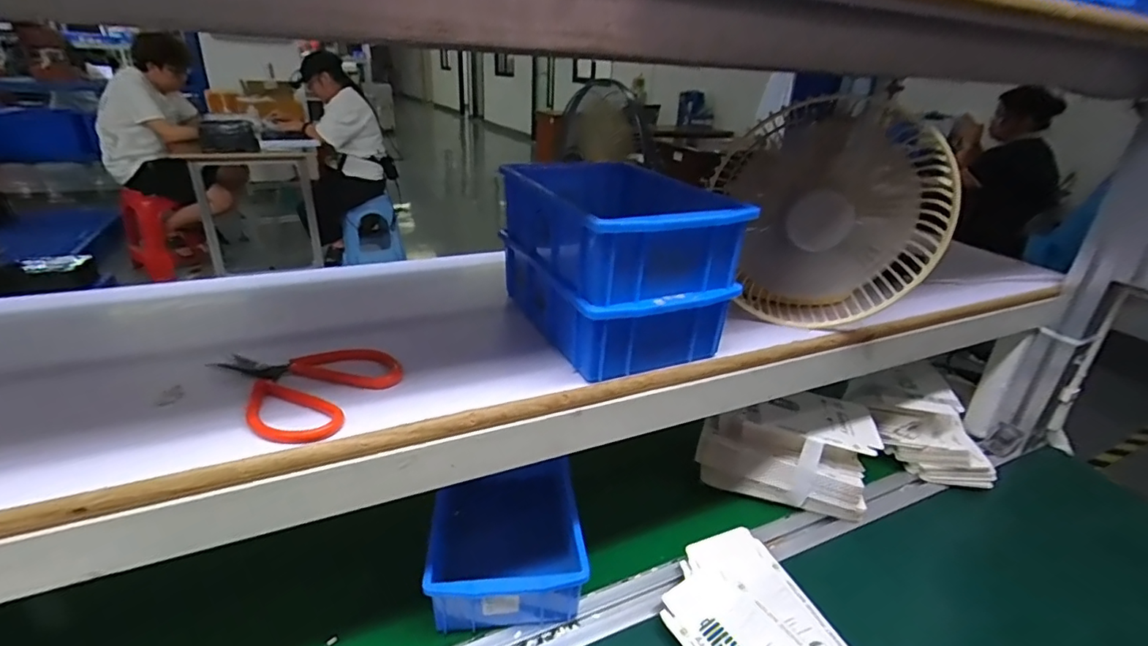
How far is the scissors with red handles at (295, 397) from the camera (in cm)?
36.2
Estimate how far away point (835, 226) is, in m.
0.454
